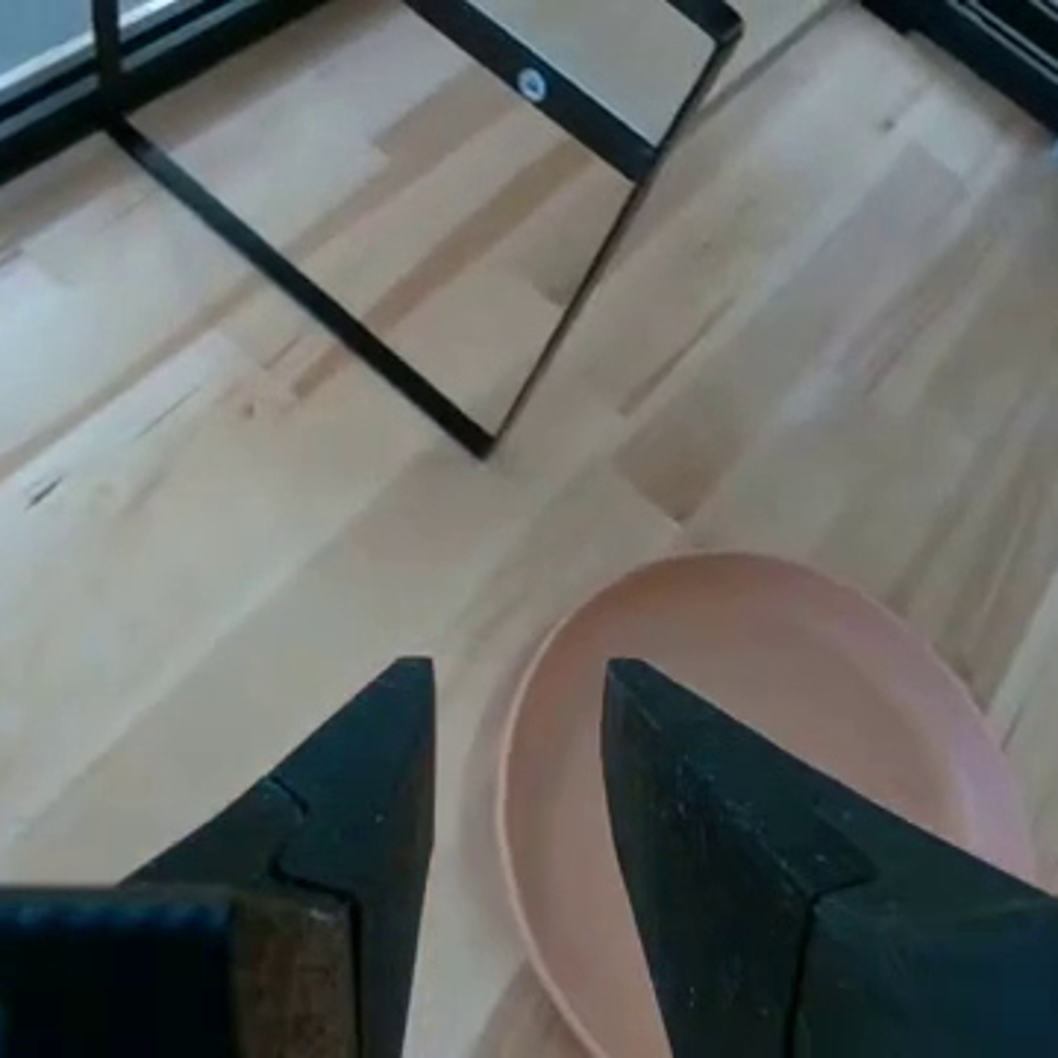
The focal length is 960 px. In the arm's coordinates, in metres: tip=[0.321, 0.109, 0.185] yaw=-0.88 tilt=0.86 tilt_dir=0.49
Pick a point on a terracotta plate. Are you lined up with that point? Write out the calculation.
Terracotta plate: at (747, 627)
Going straight down, the gripper lands at: (332, 908)
Error right in the picture ≈ 0.147 m
Error up in the picture ≈ 0.100 m
Picture right, in the arm's axes = (cos(yaw), sin(yaw)) = (cos(-0.88), sin(-0.88)) = (0.637, -0.771)
Picture up, in the arm's axes = (-sin(yaw), cos(yaw)) = (0.771, 0.637)
Move = error right × picture right + error up × picture up = 0.147 × (0.637, -0.771) + 0.100 × (0.771, 0.637) = (0.171, -0.050) m
New position = tip + move = (0.321, 0.109) + (0.171, -0.050) = (0.492, 0.059) m
Length of the move = √(0.171² + (-0.050)²) = 0.178 m
Lined up (within 0.02 m)? 0.178 ≥ 0.02, so no
